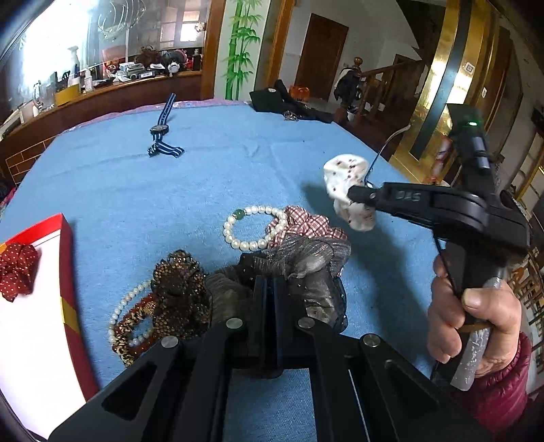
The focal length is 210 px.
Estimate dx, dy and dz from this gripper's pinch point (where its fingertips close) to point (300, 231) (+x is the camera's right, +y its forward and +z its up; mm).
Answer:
(30, 79, 30)

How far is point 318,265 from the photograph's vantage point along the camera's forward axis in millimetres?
120

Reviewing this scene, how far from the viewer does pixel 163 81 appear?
522 millimetres

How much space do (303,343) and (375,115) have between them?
11.213 ft

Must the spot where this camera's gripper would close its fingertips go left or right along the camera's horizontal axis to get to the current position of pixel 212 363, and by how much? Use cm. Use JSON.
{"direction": "left", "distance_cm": 1.9}

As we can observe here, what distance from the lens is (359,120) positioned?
2590mm

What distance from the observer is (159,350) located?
6.0 cm

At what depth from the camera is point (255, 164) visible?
12.84 inches

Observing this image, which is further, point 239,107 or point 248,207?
point 239,107

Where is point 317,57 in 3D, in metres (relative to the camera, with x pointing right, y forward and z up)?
(1.022, 3.313, 3.670)

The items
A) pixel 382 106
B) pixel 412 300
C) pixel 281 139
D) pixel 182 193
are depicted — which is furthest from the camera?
pixel 382 106

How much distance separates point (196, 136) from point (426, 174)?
1.900 meters

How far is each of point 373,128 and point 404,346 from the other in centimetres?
303.2

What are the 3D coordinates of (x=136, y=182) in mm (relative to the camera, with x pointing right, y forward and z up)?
(-194, 253, 65)

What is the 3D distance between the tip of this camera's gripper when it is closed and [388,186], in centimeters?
11.1

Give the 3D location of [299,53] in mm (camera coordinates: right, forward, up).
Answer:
(609, 3186, 3614)

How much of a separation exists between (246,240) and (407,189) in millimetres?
162

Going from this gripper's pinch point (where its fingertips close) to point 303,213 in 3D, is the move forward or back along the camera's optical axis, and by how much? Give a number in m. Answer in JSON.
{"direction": "forward", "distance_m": 0.094}

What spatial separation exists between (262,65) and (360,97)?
2.686 meters

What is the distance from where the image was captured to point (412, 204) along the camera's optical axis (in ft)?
0.388

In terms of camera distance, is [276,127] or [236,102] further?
[236,102]

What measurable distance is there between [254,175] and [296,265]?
0.214m

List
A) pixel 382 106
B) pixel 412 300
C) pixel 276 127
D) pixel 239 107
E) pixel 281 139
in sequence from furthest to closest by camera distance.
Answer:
pixel 382 106, pixel 239 107, pixel 276 127, pixel 281 139, pixel 412 300

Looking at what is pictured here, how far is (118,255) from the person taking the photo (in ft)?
0.578

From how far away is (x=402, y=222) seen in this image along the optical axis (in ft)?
0.971

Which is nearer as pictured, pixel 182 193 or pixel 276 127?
pixel 182 193

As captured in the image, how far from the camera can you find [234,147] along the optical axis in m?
0.357
